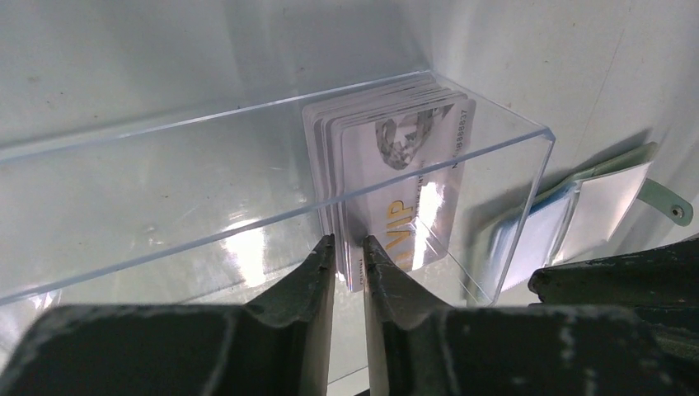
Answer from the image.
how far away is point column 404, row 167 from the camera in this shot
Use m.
Maybe 0.135 m.
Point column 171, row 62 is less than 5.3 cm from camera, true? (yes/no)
no
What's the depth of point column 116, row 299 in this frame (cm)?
That's 15.0 cm.
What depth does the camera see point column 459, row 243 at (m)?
It's about 0.238 m away.
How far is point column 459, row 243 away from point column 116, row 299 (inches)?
It comes to 7.6 in.
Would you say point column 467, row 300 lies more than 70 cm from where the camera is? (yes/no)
no
